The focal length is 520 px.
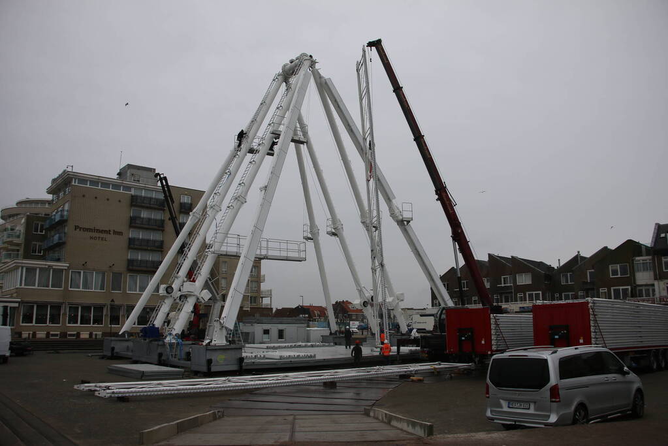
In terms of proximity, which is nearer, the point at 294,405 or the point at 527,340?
the point at 294,405

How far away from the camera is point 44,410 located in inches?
474

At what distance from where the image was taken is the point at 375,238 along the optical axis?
27.8 metres

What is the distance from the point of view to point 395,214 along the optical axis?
28.2 meters

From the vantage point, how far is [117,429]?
9.98 metres

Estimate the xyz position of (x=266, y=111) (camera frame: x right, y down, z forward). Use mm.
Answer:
(-3563, -5859, 27266)

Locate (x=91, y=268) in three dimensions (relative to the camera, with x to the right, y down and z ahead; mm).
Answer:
(-24709, 4595, 53000)

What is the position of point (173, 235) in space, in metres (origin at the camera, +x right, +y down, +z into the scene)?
(-18.91, 1.46, 61.16)

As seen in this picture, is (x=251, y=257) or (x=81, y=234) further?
(x=81, y=234)

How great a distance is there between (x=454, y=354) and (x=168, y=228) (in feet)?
152

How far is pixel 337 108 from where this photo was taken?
29156 mm

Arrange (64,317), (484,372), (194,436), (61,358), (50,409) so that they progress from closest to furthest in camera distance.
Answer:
1. (194,436)
2. (50,409)
3. (484,372)
4. (61,358)
5. (64,317)

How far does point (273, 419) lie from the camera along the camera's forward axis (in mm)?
10703

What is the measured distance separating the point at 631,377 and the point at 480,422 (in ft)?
10.4

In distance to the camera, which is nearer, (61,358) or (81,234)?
(61,358)

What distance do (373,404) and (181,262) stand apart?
1855cm

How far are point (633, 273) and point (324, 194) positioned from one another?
38.2 metres

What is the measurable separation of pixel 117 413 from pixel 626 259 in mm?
54392

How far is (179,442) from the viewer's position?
26.4 ft

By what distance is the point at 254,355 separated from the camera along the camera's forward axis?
20.9 metres

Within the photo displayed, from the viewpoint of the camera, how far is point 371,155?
2486 centimetres

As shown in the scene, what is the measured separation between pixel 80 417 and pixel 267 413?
3993 mm

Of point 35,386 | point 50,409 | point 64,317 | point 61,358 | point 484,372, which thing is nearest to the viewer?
point 50,409
